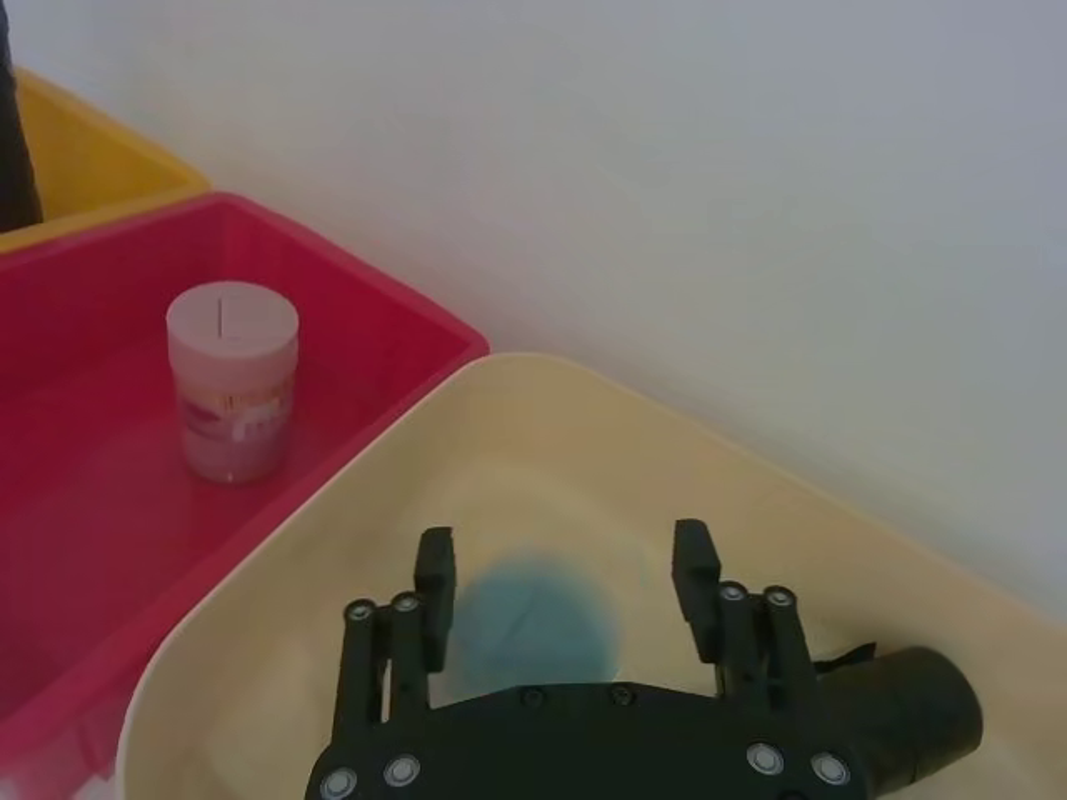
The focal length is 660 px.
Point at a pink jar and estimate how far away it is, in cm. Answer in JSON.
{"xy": [230, 329], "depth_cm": 25.3}
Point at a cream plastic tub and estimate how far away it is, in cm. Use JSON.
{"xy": [527, 454], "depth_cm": 34.0}
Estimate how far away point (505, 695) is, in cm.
11.3
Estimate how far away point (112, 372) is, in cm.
31.9
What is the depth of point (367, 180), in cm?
39.3
